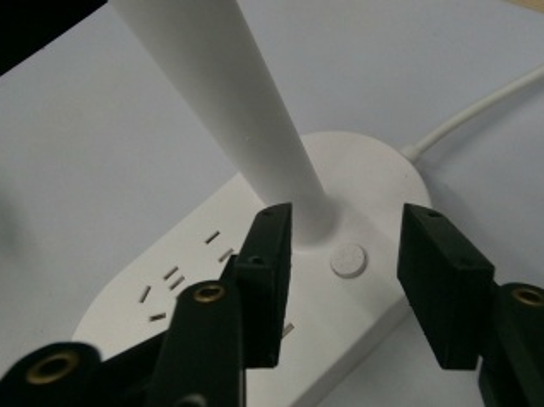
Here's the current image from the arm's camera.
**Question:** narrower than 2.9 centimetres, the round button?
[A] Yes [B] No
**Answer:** A

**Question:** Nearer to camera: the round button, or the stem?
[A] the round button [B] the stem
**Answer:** B

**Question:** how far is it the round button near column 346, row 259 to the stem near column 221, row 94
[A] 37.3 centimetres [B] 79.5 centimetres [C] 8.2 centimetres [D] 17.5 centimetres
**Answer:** C

